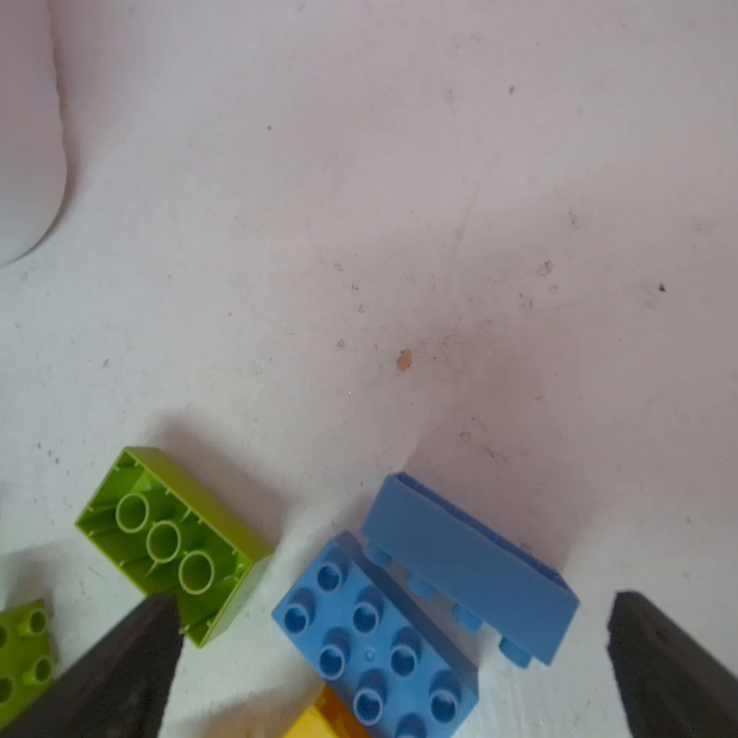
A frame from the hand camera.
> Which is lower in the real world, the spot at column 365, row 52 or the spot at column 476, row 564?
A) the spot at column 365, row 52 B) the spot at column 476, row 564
A)
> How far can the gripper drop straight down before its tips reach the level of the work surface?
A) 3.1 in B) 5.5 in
A)
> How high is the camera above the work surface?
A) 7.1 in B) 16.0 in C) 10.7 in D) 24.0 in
A)
